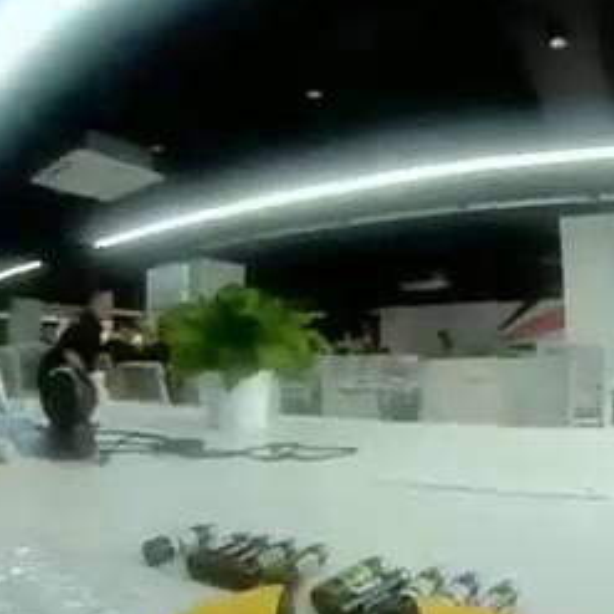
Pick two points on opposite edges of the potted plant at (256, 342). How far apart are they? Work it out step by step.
Actual span ≈ 26.8 cm
Edge pixels: (200, 381), (303, 312)
Span in the image = √((303 − 200)² + (381 − 312)²) = 124 px
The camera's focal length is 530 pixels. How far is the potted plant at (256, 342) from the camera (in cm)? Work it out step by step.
Distance = focal length × actual span ÷ span in the image = 530 × 26.8 ÷ 124 = 114.5 cm
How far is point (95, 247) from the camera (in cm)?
558.9
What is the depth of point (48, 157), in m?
3.769
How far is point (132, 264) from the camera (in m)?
5.842
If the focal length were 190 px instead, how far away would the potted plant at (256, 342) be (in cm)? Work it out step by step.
Distance = focal length × actual span ÷ span in the image = 190 × 26.8 ÷ 124 = 41.1 cm
